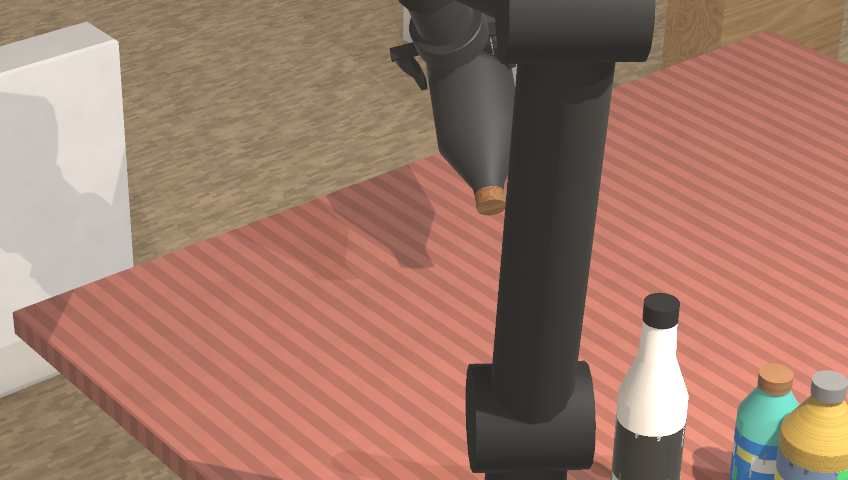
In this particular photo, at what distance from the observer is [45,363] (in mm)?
3111

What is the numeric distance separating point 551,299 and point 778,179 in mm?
917

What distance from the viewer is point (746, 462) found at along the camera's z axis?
173.3cm

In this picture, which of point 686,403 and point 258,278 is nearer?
point 686,403

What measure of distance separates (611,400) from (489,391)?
38.5 cm

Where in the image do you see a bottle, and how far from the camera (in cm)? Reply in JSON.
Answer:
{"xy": [652, 400], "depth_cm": 165.5}

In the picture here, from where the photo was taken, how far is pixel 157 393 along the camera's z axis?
190.9 centimetres

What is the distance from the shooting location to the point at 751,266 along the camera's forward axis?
84.04 inches

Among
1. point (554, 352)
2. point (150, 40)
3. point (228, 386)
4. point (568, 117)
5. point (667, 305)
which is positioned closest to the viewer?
point (568, 117)

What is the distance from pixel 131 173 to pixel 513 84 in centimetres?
182.5

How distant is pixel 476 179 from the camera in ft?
6.444

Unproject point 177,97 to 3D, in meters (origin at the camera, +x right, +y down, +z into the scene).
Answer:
(-0.502, -0.290, 4.004)

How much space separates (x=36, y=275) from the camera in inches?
119.18

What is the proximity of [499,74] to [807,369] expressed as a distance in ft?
1.406

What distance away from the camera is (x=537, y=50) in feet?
4.208

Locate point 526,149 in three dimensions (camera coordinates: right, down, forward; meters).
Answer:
(0.071, -0.063, 1.368)

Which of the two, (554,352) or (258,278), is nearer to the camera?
(554,352)

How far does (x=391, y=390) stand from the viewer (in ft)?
6.302
